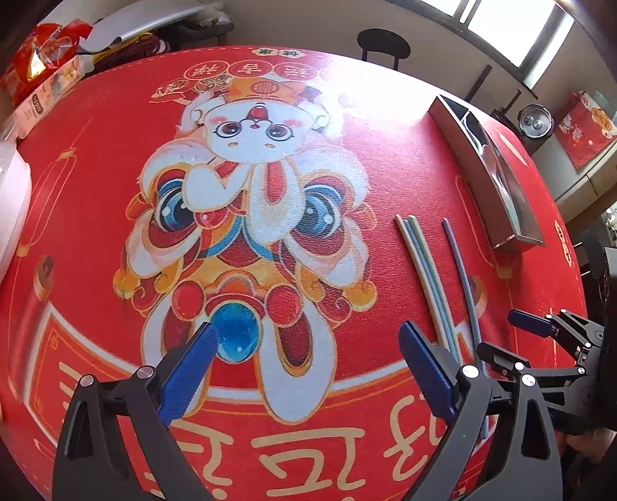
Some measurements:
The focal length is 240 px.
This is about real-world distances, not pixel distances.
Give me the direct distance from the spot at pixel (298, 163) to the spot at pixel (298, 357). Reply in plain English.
The straight-line distance between the spot at pixel (298, 163) and the spot at pixel (298, 357) is 16.0 centimeters.
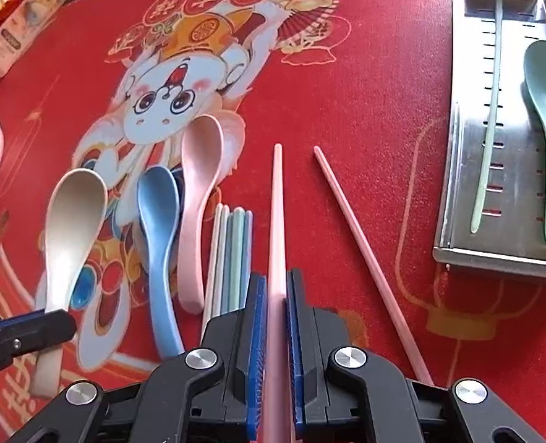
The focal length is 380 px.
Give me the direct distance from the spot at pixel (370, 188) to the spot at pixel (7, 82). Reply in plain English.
The straight-line distance between the spot at pixel (370, 188) and the spot at pixel (7, 82) is 75.5 centimeters.
